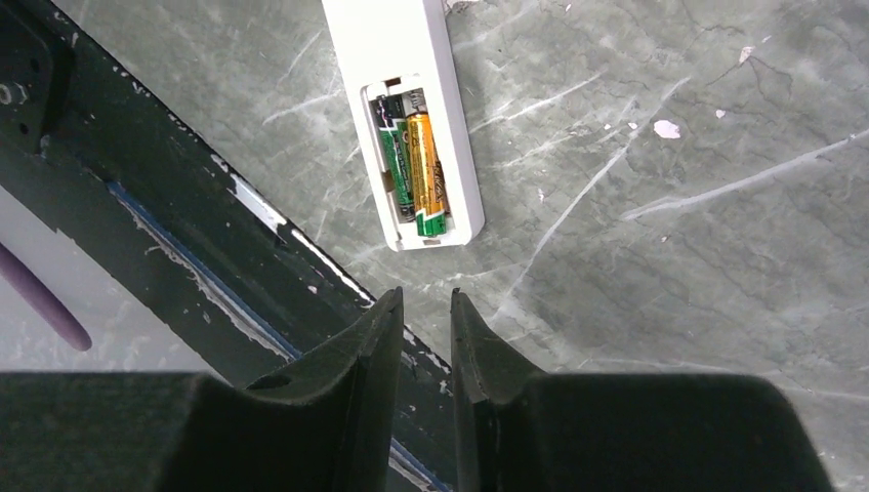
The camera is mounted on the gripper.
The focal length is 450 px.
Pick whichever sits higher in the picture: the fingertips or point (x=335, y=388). The fingertips are higher in the picture.
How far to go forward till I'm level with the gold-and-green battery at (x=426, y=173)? The gold-and-green battery at (x=426, y=173) is 1.4 inches ahead.
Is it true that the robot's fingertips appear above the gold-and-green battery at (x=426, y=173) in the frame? No.
